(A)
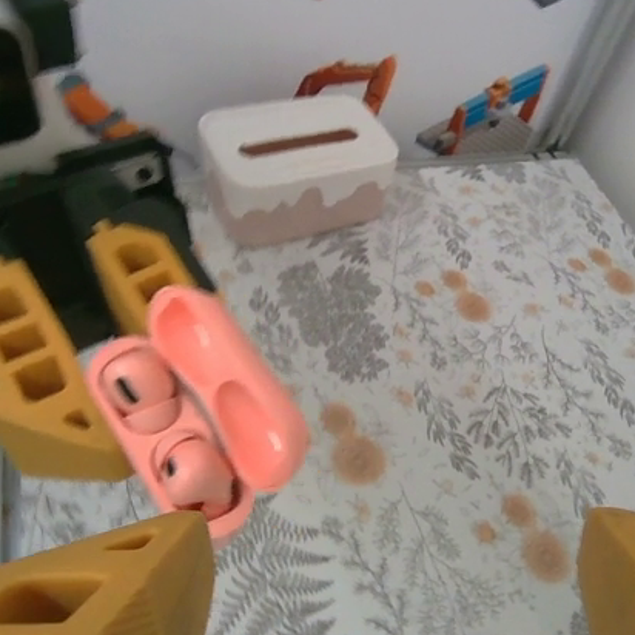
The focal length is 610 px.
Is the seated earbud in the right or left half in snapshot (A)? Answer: left
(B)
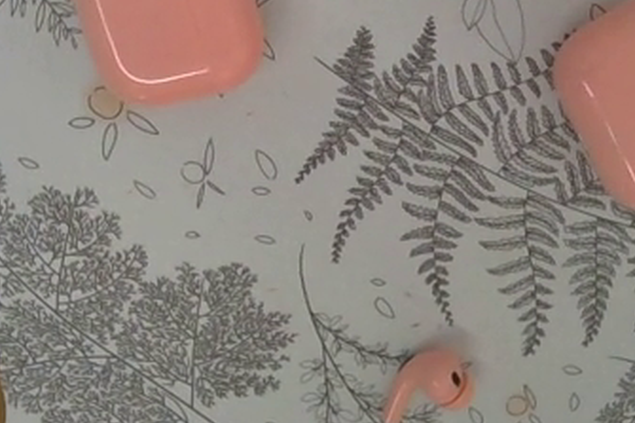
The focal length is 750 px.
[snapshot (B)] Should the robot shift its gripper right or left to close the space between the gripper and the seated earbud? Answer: right
